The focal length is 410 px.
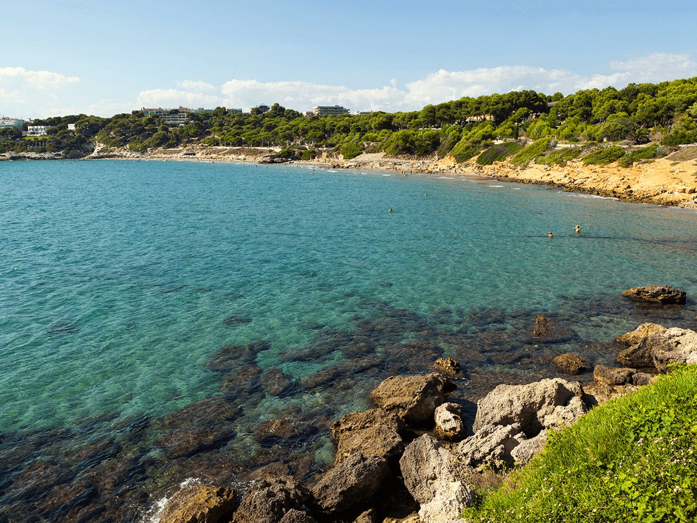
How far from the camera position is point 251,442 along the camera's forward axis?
48.8ft

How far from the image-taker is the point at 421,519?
34.7 feet

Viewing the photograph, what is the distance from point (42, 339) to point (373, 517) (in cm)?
2042

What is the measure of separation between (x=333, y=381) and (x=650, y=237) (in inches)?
1705

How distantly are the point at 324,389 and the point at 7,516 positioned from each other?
10.9m

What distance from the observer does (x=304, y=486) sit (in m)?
12.2

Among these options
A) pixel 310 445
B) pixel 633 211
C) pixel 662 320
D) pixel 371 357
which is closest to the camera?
pixel 310 445

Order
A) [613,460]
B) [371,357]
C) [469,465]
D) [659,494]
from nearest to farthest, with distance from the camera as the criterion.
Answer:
[659,494]
[613,460]
[469,465]
[371,357]

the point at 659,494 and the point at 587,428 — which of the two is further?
the point at 587,428

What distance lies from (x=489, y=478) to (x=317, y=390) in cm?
835

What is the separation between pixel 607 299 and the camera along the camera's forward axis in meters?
27.8

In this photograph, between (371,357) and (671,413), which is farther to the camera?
(371,357)

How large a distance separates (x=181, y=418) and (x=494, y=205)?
6336cm

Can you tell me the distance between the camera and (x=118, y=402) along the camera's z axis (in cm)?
1708

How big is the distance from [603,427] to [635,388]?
8.81 m

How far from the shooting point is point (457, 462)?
1222 cm

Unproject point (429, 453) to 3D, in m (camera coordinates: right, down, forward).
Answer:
(2.50, 5.88, 12.61)

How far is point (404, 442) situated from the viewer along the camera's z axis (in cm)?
1453

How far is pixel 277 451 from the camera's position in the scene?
47.4 feet

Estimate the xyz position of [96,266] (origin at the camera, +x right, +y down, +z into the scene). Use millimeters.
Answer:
(-21407, 431, 34938)

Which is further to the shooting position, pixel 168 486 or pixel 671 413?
pixel 168 486

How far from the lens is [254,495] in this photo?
1131 cm

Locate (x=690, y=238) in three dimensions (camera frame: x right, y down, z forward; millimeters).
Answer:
(36777, -2469, 44219)
